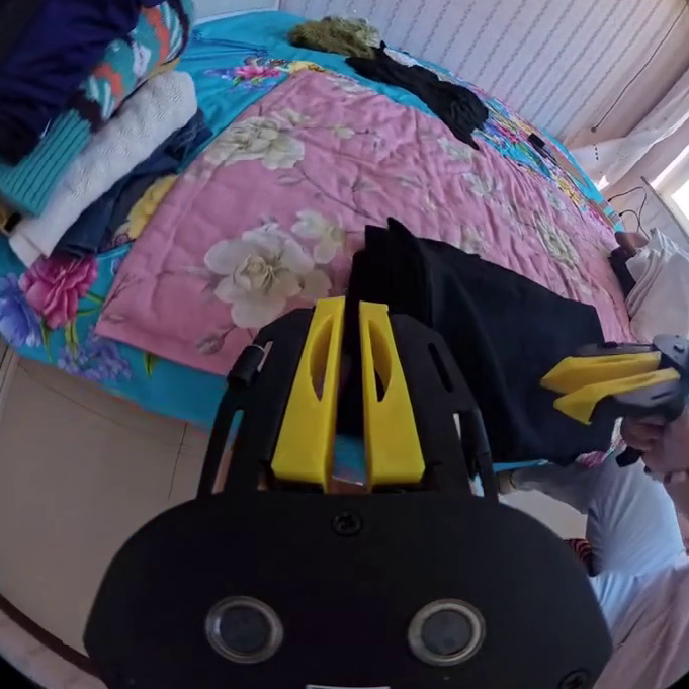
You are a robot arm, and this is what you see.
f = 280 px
Input: What's the extra depth of point (587, 134) beyond point (113, 257), in centimeters? Digits only.
Output: 132.2
Input: Based on this photo, what's the distance between point (114, 237) and point (607, 262), in centimeters? Digits only.
Output: 166.2
Input: Depth-wise, which is further back, point (114, 237) or point (526, 86)?
Output: point (526, 86)
Input: Which is closer: point (607, 262), point (166, 369)?
Output: point (166, 369)
Input: So how far away from us is point (407, 50) in this picture, in centimeters? Digits only.
Output: 144.0
